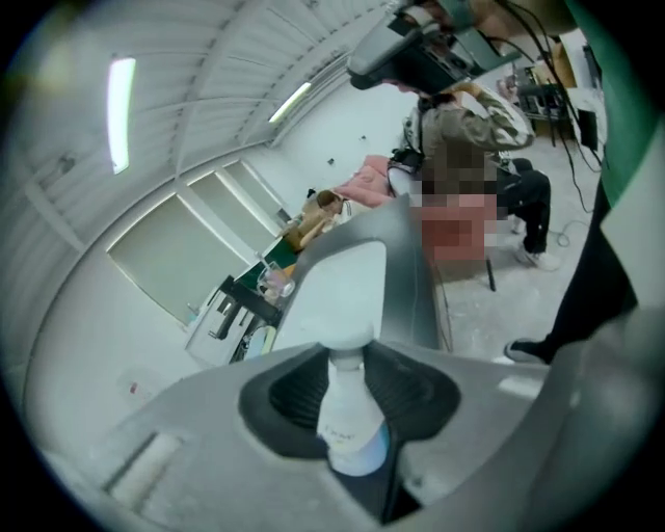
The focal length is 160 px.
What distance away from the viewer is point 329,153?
3.93 metres

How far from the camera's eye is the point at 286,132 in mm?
3484

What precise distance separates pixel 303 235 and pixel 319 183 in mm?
2645

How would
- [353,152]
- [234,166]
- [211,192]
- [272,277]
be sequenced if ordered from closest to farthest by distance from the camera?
[272,277], [211,192], [234,166], [353,152]

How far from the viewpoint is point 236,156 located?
2.93 m

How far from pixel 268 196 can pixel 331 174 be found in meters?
2.00

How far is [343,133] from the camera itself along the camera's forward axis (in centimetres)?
348.2

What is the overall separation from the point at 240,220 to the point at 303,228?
1.40 m

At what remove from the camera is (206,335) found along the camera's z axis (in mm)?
1486

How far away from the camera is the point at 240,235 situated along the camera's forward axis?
2.78m

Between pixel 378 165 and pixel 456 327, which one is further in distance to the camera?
pixel 378 165

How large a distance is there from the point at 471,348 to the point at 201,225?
3.65 meters

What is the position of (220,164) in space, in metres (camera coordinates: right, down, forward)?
(-2.557, -2.116, 2.589)

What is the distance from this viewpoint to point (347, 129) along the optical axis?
3.38 metres

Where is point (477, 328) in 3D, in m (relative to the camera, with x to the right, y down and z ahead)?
(0.729, 0.351, 0.639)

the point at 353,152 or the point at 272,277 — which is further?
the point at 353,152

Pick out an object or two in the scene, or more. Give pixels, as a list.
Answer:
- small white bottle (349, 416)

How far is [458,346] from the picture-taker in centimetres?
64.8
